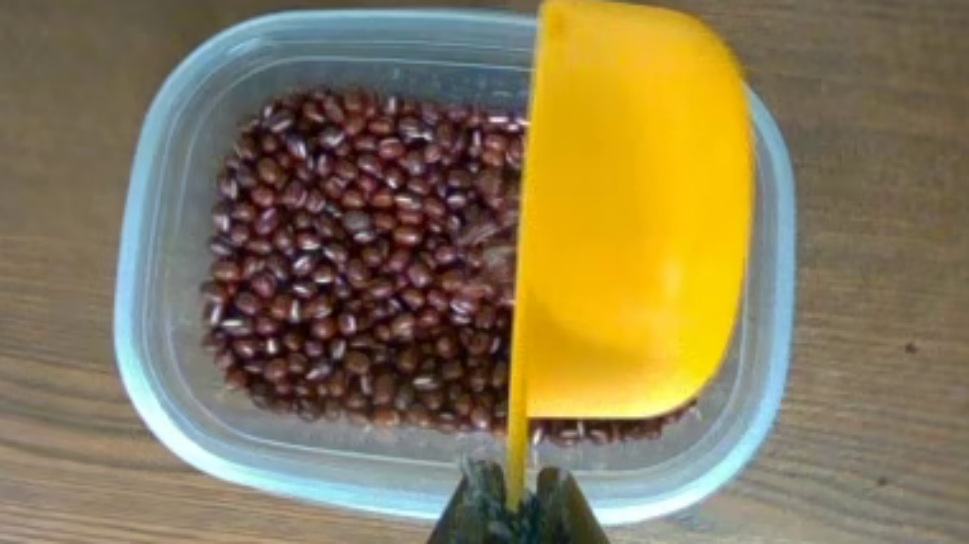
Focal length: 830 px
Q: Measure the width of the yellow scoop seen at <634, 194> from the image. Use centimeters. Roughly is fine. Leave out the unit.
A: 3
